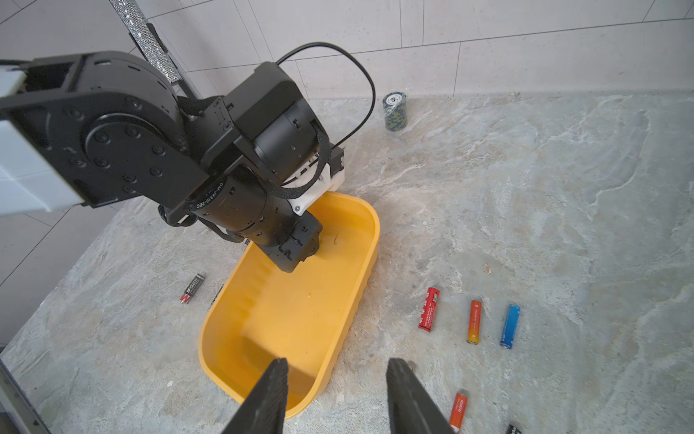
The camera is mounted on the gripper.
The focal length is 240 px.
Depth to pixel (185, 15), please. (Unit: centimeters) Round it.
58 centimeters
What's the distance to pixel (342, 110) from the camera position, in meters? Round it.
0.54 meters
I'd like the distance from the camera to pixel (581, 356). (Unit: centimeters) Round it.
24 centimeters
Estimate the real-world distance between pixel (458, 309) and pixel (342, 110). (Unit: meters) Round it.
0.44 meters
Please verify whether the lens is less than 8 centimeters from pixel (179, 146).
No
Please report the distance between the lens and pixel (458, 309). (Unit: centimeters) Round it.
29 centimeters
